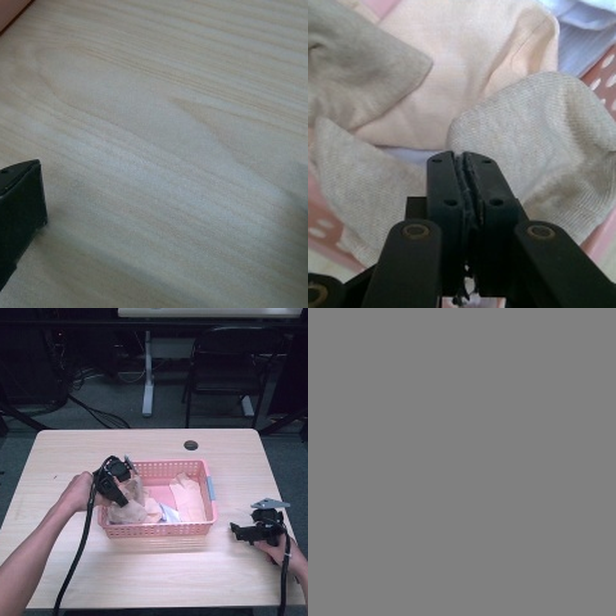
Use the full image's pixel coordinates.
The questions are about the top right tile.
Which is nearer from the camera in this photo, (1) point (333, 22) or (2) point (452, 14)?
(1) point (333, 22)

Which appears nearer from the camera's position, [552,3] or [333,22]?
[333,22]

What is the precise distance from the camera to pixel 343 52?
0.145 metres

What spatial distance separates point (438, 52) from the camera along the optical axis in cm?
17.4

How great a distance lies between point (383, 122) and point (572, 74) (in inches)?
4.38

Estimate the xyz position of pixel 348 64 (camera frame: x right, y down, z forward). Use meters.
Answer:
(-0.053, -0.042, 0.152)

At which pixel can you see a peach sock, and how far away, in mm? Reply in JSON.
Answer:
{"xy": [473, 55], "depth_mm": 173}

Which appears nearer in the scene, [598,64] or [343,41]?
[343,41]

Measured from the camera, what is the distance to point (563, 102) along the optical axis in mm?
134

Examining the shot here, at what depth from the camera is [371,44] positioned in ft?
0.479

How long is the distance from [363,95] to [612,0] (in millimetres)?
131

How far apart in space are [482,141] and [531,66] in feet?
0.206

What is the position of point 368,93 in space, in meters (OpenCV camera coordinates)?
(-0.049, -0.032, 0.171)

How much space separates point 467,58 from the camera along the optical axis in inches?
6.82

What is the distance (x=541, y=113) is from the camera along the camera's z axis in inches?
5.37

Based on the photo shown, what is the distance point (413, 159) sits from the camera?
18.7cm

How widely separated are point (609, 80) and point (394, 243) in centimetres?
15.3

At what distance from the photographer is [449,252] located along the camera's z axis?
0.082m
